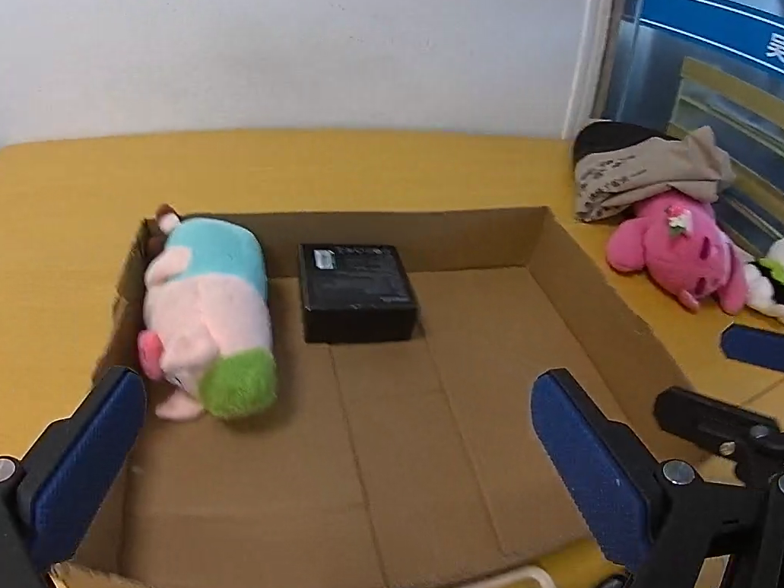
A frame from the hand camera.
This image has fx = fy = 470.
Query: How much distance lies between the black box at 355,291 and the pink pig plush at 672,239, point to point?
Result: About 16.7 in
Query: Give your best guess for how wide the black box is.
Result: About 4.0 in
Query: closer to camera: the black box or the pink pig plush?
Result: The black box
